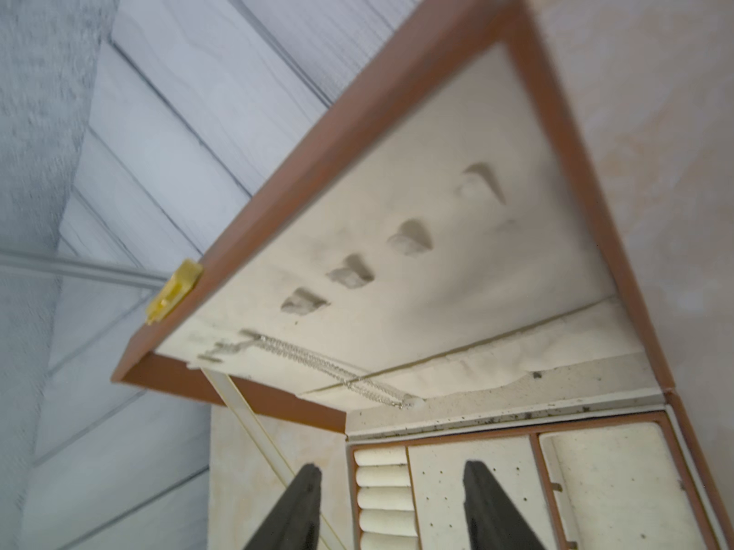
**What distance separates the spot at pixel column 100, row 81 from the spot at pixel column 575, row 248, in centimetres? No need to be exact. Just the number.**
50

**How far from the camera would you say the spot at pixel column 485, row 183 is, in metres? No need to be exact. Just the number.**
0.07

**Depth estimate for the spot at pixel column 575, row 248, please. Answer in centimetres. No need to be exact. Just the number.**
8

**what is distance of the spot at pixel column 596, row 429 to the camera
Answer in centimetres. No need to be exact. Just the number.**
14

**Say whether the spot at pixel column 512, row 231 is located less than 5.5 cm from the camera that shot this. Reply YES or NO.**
NO.

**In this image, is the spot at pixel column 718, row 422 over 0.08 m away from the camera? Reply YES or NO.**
YES.

